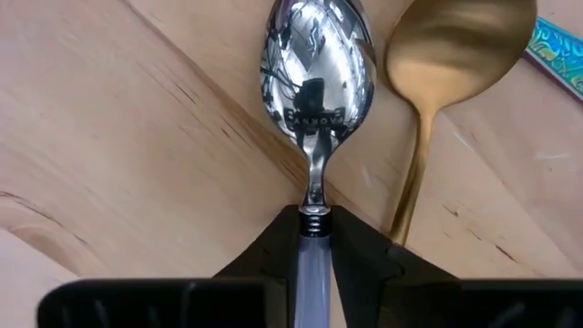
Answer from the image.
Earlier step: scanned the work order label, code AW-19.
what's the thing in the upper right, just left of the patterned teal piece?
a gold spoon
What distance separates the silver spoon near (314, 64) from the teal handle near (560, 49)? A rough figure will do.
~7cm
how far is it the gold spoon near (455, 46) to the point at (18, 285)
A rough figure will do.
~17cm
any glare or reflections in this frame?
Yes, there are bright highlights and dark reflections on the shiny metal near the top center.
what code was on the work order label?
The work order label code was AW-19.
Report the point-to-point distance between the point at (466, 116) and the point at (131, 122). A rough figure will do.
~10cm
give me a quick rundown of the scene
A shiny silver spoon with a pale lavender handle lies between black gripper fingers on a light wood surface. A matte gold spoon is to its right, and part of a patterned teal item shows at the right edge.
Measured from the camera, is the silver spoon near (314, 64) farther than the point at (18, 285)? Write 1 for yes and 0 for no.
0
